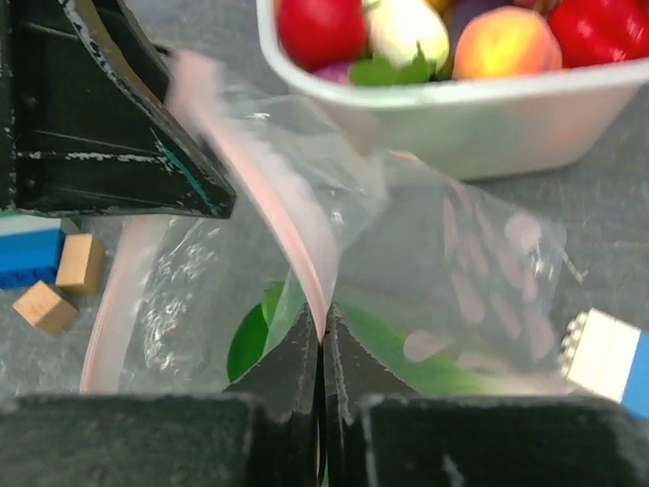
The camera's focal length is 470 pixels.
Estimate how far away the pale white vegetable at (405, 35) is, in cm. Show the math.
Actual size ≈ 6.2 cm
Endpoints: (369, 35), (447, 35)
Size in the image = 447 - 369 = 78 px
Depth = focal length × actual size / size in the image = 470 × 6.2 / 78 = 37.4 cm
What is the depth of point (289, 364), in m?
0.093
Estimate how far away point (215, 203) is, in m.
0.186
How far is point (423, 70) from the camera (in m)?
0.333
